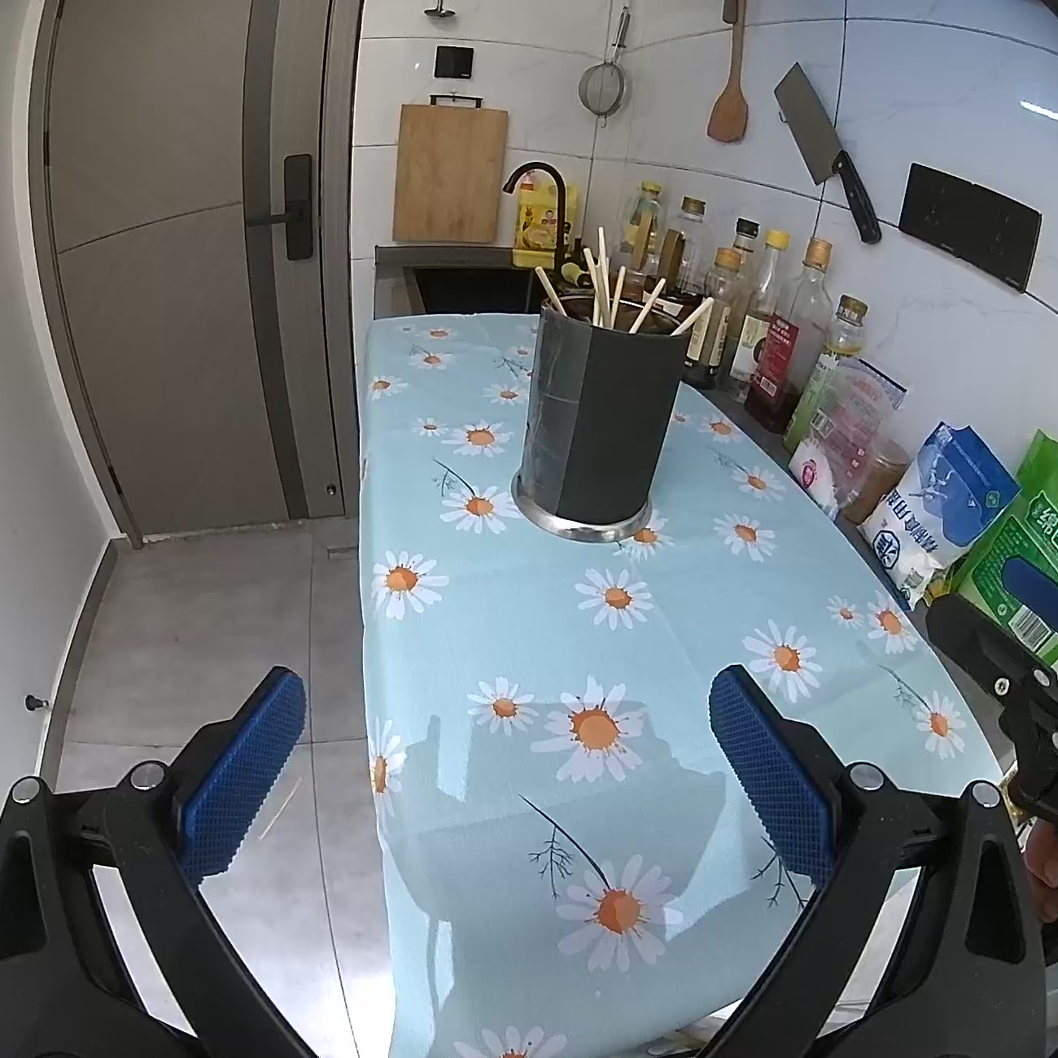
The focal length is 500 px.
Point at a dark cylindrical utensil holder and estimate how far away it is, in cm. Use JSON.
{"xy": [601, 424], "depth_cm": 32.9}
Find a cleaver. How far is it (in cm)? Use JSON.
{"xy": [825, 154], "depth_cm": 39.4}
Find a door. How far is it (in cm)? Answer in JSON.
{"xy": [181, 284], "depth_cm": 99.3}
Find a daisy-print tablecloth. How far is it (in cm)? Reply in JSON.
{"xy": [507, 618], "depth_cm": 32.2}
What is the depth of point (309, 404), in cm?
133.8
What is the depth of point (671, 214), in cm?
77.7
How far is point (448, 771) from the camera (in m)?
0.239
